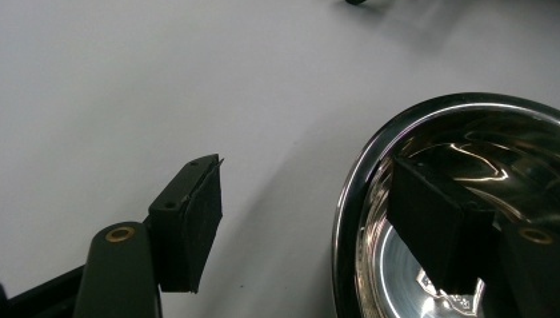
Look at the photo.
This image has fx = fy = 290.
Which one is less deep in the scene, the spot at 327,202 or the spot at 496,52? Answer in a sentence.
It looks like the spot at 327,202 is nearer.
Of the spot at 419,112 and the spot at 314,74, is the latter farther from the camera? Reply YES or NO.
YES.
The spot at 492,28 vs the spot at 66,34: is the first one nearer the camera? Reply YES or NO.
NO.
